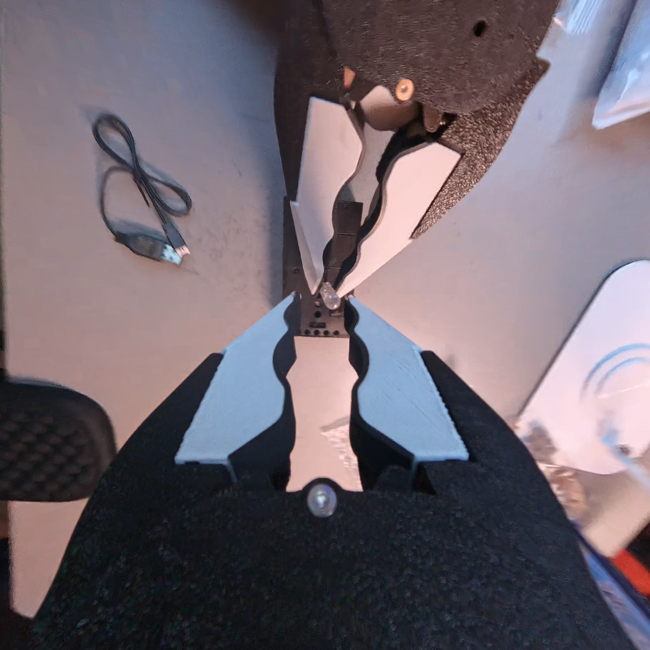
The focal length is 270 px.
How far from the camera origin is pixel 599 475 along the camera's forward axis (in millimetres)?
331

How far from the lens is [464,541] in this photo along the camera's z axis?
0.047 m

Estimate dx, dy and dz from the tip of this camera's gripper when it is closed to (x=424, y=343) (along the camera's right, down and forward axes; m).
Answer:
(0.095, 0.032, 0.108)

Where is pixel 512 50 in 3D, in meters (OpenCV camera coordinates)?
(0.060, -0.088, 0.087)

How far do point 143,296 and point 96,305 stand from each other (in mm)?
40

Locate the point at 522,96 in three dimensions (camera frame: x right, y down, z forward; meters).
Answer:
(0.071, -0.082, 0.098)

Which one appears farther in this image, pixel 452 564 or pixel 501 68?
pixel 501 68

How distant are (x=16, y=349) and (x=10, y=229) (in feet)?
0.340

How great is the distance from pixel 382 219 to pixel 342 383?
6.90 inches

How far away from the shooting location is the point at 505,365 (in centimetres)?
27.4

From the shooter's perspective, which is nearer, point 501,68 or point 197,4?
point 501,68

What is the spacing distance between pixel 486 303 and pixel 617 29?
202 millimetres

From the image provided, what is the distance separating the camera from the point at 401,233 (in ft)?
0.452

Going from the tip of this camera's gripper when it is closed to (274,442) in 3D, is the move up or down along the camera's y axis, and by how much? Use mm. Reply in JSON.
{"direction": "down", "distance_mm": 44}

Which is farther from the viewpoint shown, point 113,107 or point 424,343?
point 424,343

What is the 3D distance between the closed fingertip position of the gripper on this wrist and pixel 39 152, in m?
0.229

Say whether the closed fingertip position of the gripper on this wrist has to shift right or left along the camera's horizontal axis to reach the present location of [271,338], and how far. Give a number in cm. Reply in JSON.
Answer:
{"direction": "left", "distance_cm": 2.0}

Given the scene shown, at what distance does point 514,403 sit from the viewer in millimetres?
290

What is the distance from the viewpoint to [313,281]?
168 millimetres

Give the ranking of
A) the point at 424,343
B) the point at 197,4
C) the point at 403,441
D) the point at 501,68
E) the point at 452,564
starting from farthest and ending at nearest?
the point at 424,343 > the point at 197,4 > the point at 501,68 > the point at 403,441 > the point at 452,564

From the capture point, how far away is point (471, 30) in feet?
0.278

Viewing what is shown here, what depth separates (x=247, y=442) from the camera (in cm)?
6.6

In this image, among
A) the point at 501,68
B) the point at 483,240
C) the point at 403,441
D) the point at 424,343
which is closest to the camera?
the point at 403,441

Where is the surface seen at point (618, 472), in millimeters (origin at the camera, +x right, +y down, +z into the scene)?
(356, 179, 331)

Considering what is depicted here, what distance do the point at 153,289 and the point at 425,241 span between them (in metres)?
0.231

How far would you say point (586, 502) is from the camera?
0.345 meters

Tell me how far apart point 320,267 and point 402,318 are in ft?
0.404
